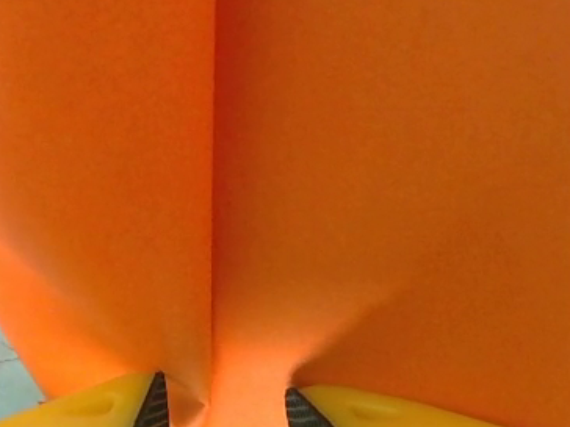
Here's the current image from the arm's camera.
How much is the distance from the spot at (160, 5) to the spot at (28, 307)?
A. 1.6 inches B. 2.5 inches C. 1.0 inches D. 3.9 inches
B. 2.5 inches

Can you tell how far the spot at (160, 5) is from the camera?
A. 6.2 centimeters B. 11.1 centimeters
A. 6.2 centimeters

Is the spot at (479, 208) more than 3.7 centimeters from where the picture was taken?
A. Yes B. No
A. Yes

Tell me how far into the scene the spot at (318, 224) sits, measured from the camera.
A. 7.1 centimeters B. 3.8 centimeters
A. 7.1 centimeters

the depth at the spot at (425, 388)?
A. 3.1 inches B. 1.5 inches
A. 3.1 inches

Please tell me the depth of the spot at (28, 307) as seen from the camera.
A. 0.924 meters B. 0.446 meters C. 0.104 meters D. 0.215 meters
C. 0.104 meters

